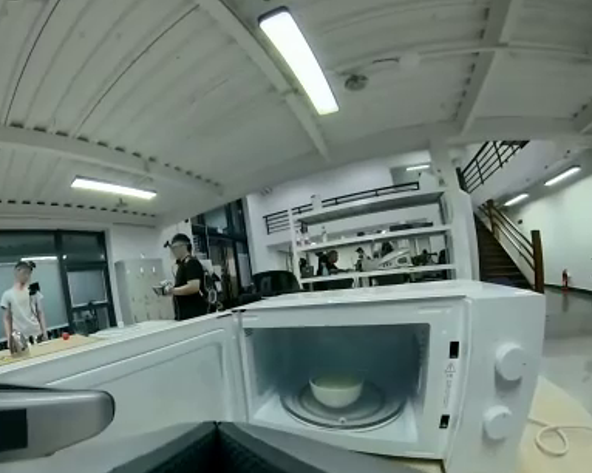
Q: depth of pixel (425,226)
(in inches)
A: 119.6 inches
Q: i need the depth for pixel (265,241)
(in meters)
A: 5.609 meters
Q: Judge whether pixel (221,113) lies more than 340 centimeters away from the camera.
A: no
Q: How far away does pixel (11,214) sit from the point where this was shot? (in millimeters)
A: 1989 millimeters
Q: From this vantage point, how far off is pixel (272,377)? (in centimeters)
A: 46.4 centimeters
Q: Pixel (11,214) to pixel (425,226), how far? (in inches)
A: 229.9 inches
